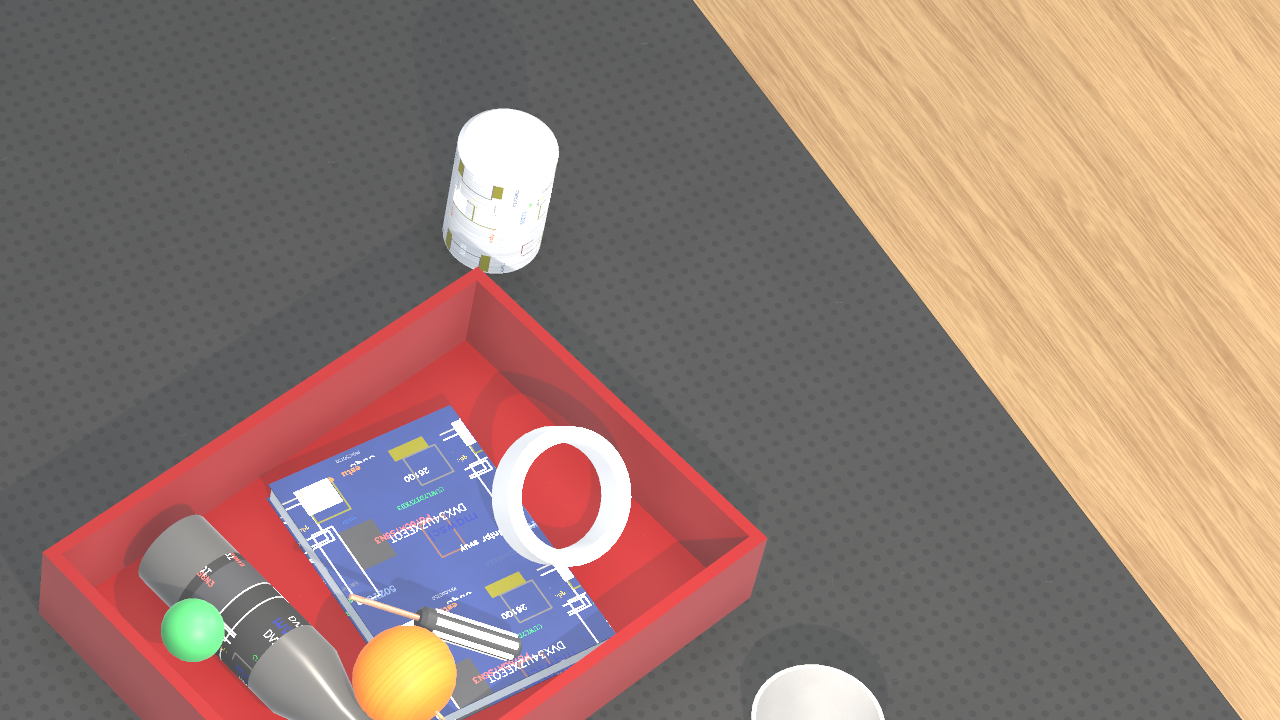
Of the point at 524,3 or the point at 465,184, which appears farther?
the point at 524,3

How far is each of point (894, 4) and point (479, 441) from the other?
1.448 metres

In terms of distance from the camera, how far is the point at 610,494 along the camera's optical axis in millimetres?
3099

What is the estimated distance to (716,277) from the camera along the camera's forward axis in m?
3.296

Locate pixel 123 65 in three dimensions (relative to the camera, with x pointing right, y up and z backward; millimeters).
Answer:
(-390, 223, -3336)

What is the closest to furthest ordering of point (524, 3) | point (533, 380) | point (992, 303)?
point (533, 380)
point (524, 3)
point (992, 303)

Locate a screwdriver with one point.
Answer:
(458, 630)

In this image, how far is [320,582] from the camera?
10.103 ft

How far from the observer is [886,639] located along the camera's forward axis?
3.123m

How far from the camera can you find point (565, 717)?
3014 millimetres

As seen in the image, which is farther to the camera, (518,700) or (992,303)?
(992,303)

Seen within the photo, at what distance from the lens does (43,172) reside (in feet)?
10.709

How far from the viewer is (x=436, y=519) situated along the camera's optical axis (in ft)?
10.182

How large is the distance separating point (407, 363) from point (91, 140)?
12.34 inches

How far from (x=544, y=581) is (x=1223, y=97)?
63.43 inches

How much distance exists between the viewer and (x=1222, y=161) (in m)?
4.441

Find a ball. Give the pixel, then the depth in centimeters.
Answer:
(192,630), 295.4 centimeters

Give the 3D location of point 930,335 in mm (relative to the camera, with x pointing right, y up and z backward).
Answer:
(217, 18, -3292)

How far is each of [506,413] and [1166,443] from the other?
1190 mm
